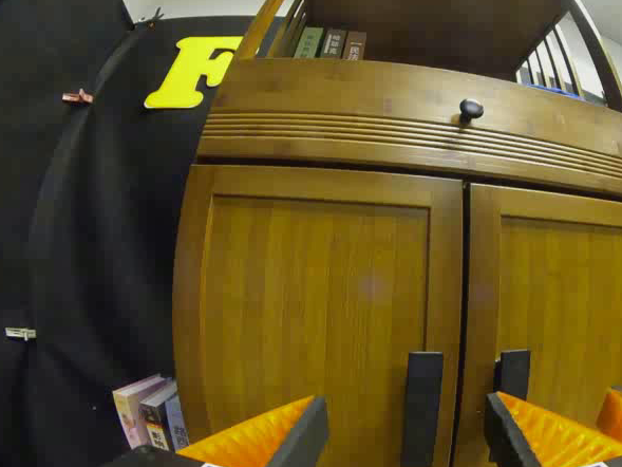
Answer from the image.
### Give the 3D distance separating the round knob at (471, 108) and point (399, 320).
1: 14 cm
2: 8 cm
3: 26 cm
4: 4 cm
3

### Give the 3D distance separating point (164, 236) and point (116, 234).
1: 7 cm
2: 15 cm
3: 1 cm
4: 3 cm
2

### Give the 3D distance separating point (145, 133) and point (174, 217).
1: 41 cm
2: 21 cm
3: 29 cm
3

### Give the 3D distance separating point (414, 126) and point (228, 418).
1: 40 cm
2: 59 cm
1

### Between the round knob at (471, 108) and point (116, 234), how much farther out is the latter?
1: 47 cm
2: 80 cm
1

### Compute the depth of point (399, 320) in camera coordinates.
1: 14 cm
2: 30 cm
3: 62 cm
2

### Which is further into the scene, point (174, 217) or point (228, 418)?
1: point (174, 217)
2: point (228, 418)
1

